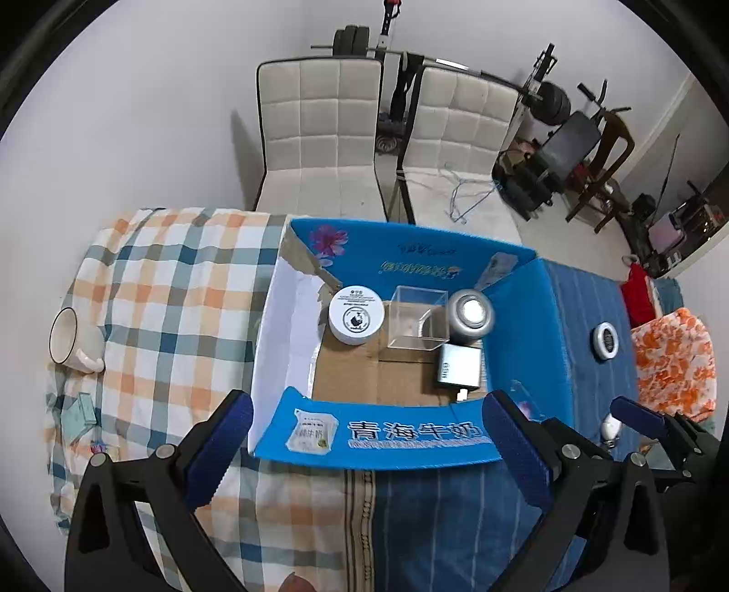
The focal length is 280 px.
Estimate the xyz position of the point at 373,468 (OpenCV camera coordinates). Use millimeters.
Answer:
(6, 135, 211)

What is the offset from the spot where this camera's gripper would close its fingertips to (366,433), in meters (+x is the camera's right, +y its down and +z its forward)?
(0.000, 0.093, 0.139)

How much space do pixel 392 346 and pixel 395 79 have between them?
188.7 cm

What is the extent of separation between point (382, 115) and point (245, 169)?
111.6 centimetres

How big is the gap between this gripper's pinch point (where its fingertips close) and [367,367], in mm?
230

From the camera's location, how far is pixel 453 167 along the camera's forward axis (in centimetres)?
96.7

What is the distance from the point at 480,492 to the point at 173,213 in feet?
2.246

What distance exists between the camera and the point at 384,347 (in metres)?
0.371

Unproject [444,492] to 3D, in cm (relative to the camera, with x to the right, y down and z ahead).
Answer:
(10.2, 24.1, 30.3)

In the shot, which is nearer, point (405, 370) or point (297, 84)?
point (405, 370)

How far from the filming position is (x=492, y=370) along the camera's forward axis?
14.11 inches

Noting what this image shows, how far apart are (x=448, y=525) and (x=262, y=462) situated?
0.858 ft

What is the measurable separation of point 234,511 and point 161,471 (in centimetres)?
31.9

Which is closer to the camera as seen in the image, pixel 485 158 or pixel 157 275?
pixel 157 275

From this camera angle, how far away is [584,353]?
40.4cm

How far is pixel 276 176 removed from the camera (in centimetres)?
89.4

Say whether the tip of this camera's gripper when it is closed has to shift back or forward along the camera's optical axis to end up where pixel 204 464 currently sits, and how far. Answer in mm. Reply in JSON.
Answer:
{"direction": "back", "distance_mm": 64}

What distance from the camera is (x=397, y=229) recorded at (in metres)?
0.314

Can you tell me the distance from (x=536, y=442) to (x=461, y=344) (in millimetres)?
291

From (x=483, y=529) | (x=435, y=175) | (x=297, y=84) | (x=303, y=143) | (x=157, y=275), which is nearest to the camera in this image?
(x=483, y=529)

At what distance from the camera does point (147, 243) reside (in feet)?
1.209

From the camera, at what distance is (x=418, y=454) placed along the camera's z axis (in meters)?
0.235

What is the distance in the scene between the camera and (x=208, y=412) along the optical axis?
30.8 cm

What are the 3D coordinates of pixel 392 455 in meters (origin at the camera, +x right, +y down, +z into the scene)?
(0.024, 0.133, 0.231)

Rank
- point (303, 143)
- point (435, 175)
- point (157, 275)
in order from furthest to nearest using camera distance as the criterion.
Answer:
point (435, 175)
point (303, 143)
point (157, 275)

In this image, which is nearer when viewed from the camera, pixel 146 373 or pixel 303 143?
pixel 146 373

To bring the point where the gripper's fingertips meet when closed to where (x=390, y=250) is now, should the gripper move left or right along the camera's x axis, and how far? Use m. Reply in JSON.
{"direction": "right", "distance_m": 0.030}
